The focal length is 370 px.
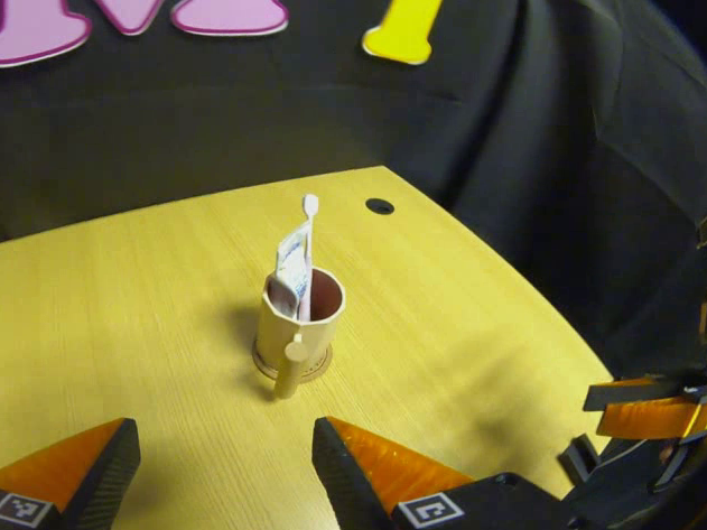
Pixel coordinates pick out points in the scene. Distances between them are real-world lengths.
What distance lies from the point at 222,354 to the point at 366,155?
0.53 metres

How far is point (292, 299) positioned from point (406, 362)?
0.623 ft

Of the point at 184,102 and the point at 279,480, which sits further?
the point at 184,102

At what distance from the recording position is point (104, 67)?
0.27 metres

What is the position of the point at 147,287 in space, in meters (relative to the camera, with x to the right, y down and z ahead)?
(-0.255, 0.033, 0.392)

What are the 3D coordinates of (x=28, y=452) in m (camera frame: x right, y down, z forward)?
(-0.284, 0.213, 0.188)

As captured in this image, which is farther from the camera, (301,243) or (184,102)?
(184,102)

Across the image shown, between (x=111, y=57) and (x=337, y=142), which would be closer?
(x=111, y=57)

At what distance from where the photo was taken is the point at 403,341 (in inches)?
17.04

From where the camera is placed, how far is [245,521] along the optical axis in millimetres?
226

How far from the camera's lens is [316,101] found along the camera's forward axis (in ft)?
1.68

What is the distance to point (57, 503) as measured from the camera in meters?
0.05

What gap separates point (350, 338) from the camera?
0.41m

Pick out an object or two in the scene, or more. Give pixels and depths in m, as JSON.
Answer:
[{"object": "toothpaste", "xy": [290, 269], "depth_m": 0.290}, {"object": "cup", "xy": [296, 333], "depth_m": 0.298}, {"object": "yellow wood-grain desktop", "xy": [139, 305], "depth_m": 0.368}]

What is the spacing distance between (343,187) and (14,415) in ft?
2.21

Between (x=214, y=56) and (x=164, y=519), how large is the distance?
22.36 inches

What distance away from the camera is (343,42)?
1.429 ft

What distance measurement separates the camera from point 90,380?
27.5 centimetres
